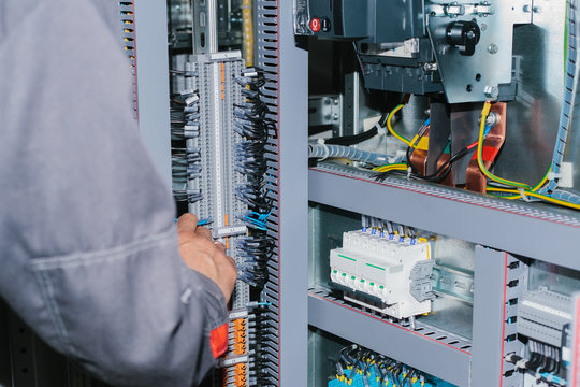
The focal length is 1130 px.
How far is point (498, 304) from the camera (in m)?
1.293
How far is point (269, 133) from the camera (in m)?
1.472
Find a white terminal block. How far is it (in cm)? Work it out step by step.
Position in the image: (380, 271)
Endpoints: (336, 248), (430, 300)
Apparent span = sqrt((430 - 336)^2 + (300 - 248)^2) = 107 px
Physical span ≈ 13.5 cm
Distance = focal length * physical span / apparent span = 1130 * 13.5 / 107 = 142.6 cm
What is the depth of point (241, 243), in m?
1.501
